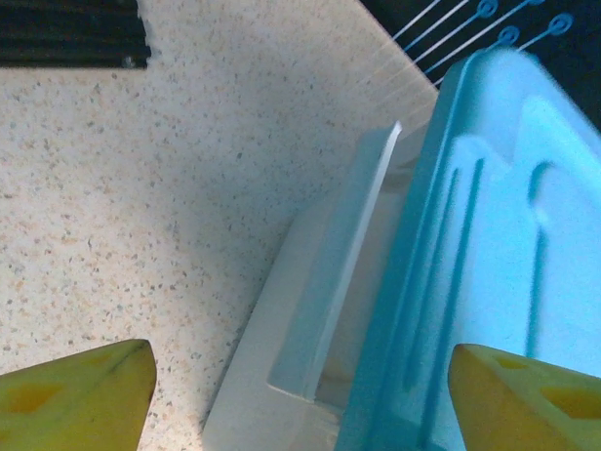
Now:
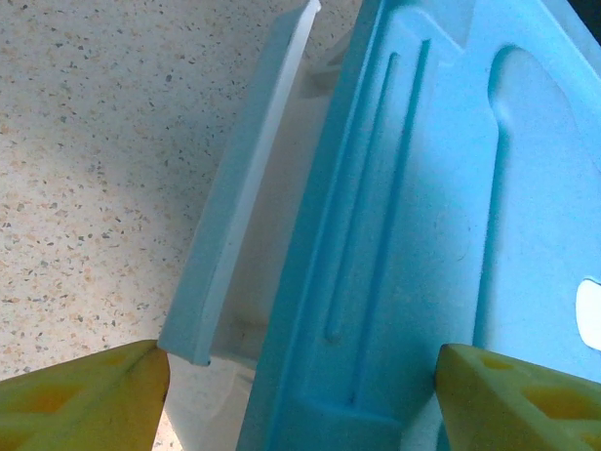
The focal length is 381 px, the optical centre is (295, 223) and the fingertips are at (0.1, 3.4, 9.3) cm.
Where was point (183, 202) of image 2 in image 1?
[241, 263]
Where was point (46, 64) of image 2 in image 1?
[146, 139]
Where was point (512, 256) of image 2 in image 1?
[551, 338]
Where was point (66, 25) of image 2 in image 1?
[165, 109]
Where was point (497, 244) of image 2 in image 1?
[538, 327]
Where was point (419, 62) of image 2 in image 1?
[475, 176]
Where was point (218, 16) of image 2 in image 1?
[284, 106]
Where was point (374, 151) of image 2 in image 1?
[444, 246]
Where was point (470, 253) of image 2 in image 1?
[515, 334]
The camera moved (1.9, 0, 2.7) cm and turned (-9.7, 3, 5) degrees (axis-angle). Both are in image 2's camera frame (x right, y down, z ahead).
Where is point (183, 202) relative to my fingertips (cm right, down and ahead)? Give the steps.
Same point in image 1: (241, 263)
Lens distortion: small
With the camera's turn undone = (241, 263) rotated by (9.7, -3, -5) degrees = (222, 204)
Parallax in x = 222 - 183 = 39 px
Pixels from centre = 222 - 295 = -73 px
Depth = (focal length * move right - pixels from centre * move ahead) / parallax = (381 * 1.9 - (-73) * 2.7) / 39 = (723.9 - (-197.1)) / 39 = 921 / 39 = 23.6 cm
Right of the camera = (x - centre x) * depth / focal length = (183 - 295) * 23.6 / 381 = -6.9 cm
Down from the camera = (y - centre y) * depth / focal length = (202 - 223) * 23.6 / 381 = -1.3 cm
Offset = (right, down, depth) - fingertips = (-6.9, -1.3, 23.6) - (0.1, 3.4, 9.3) = (-7.0, -4.7, 14.3) cm
Would closing now pinch that exact spot? no
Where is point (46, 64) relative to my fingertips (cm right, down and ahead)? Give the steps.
Same point in image 1: (146, 139)
Lens distortion: small
With the camera's turn undone = (146, 139) rotated by (9.7, -3, -5) degrees = (104, 81)
Parallax in x = 104 - 46 = 58 px
Pixels from centre = 104 - 295 = -191 px
Depth = (focal length * move right - pixels from centre * move ahead) / parallax = (381 * 1.9 - (-191) * 2.7) / 58 = (723.9 - (-515.7)) / 58 = 1239.6 / 58 = 21.4 cm
Right of the camera ≈ -14.2 cm
Down from the camera ≈ -9.1 cm
Offset = (right, down, depth) - fingertips = (-14.2, -9.1, 21.4) - (0.1, 3.4, 9.3) = (-14.3, -12.5, 12.1) cm
Would closing now pinch that exact spot? no
